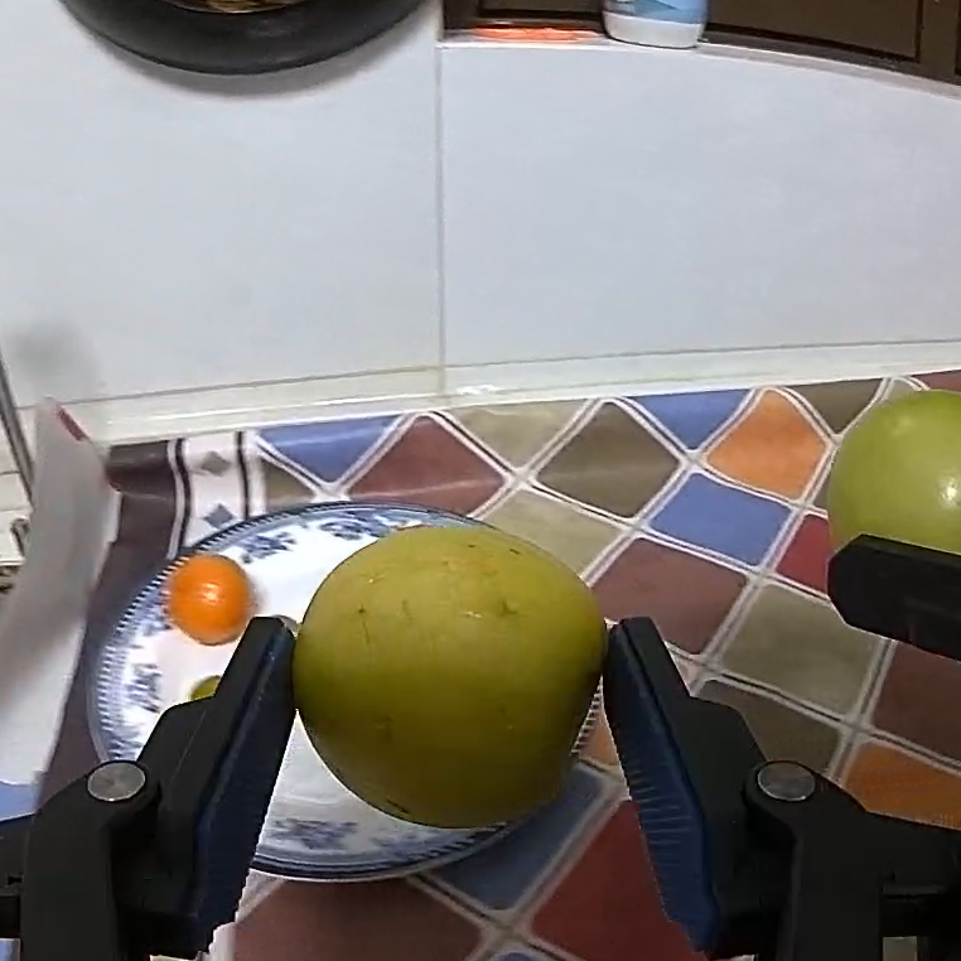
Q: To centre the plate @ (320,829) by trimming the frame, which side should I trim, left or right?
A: Right
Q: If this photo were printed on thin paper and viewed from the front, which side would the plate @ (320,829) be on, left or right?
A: Left
